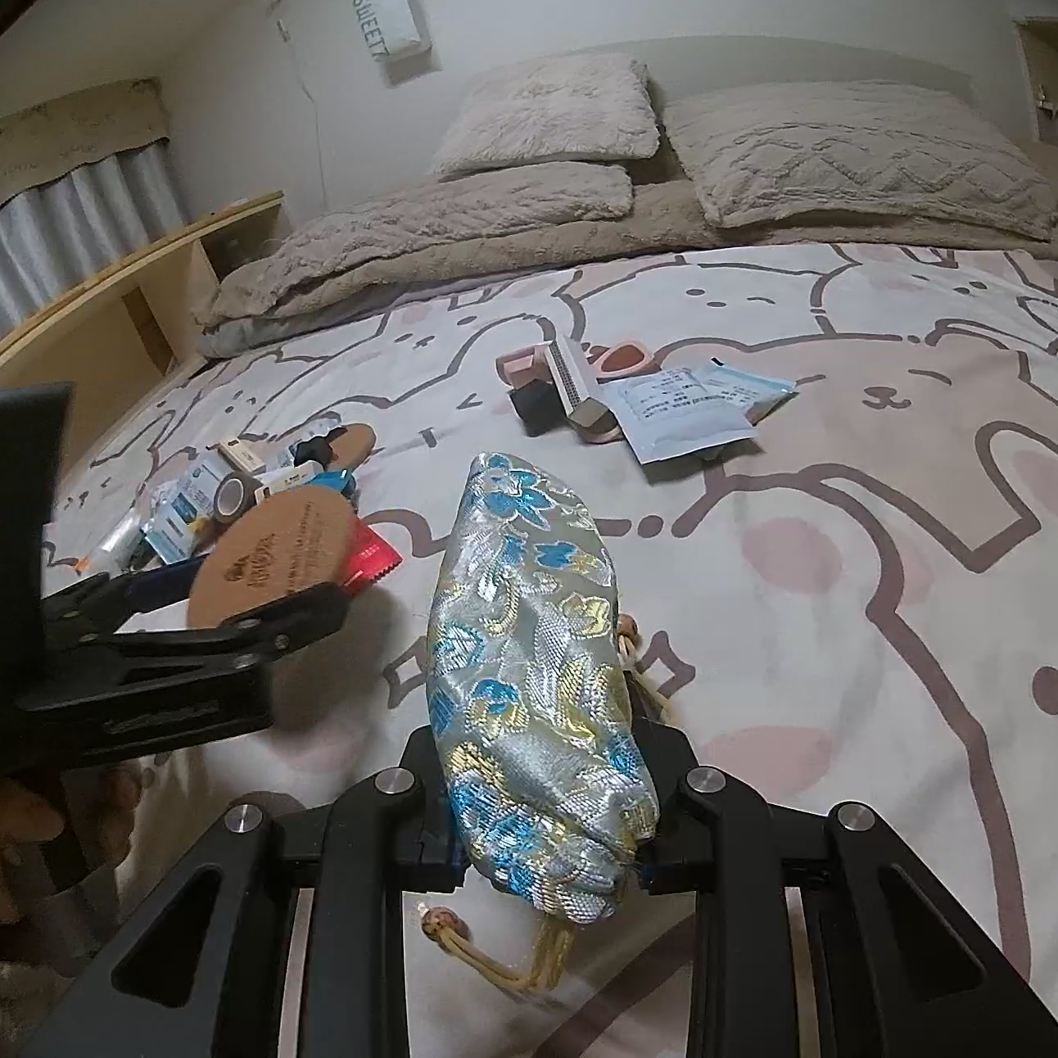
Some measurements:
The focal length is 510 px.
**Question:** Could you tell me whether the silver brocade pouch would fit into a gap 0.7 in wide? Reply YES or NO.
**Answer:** NO

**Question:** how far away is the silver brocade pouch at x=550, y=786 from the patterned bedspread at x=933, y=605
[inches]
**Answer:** 6.9

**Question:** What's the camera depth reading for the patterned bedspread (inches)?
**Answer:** 6.2

